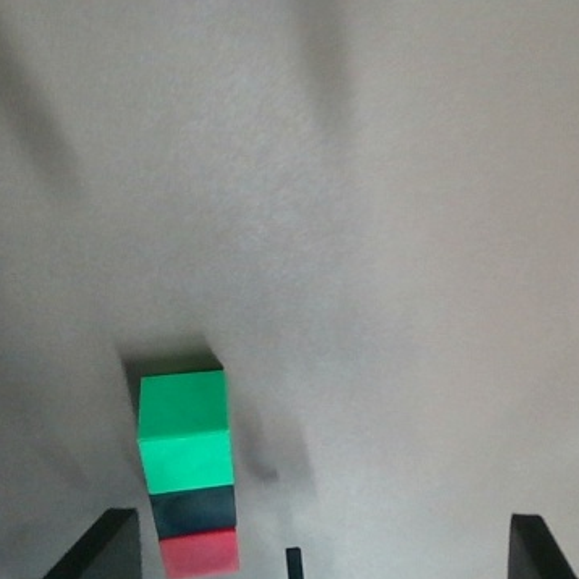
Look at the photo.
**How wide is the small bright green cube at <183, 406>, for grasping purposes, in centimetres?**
about 3.2 centimetres

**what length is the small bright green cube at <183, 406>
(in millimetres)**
about 45 millimetres

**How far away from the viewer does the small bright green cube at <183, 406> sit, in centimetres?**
about 23.8 centimetres

